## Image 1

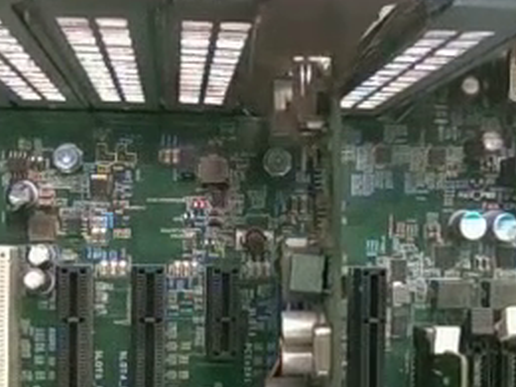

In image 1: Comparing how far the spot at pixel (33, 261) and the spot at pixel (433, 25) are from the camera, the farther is the spot at pixel (33, 261).
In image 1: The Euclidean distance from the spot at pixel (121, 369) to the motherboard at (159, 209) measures 46 millimeters.
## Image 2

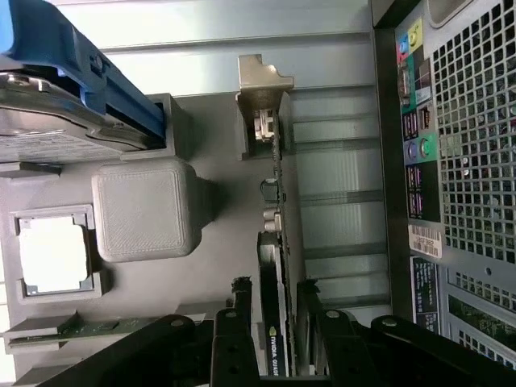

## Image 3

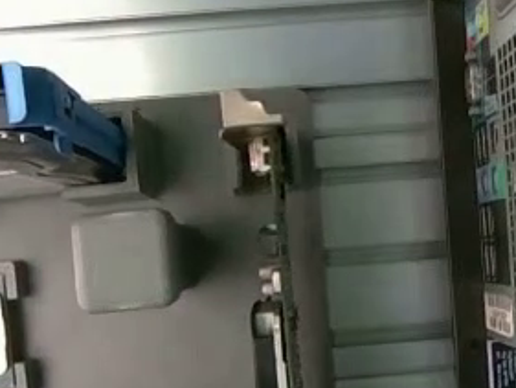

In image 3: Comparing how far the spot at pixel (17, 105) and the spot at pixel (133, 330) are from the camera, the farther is the spot at pixel (133, 330).
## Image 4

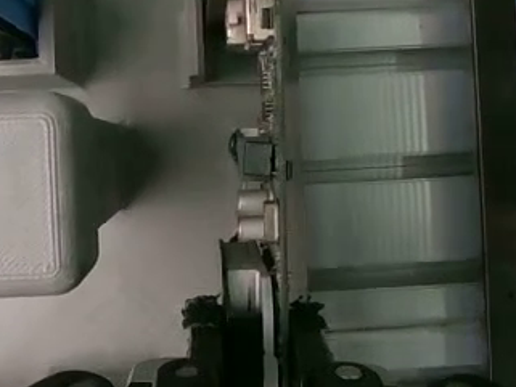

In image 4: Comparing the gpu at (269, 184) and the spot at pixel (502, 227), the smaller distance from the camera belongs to the gpu at (269, 184).
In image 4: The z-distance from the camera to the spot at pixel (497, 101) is 220 millimeters.
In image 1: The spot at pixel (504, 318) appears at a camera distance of 210 millimeters.
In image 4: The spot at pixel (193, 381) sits 107 millimeters from the camera.
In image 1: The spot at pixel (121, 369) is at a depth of 215 millimeters.
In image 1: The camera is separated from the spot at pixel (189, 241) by 219 millimeters.
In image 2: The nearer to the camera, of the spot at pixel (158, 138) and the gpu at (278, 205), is the gpu at (278, 205).
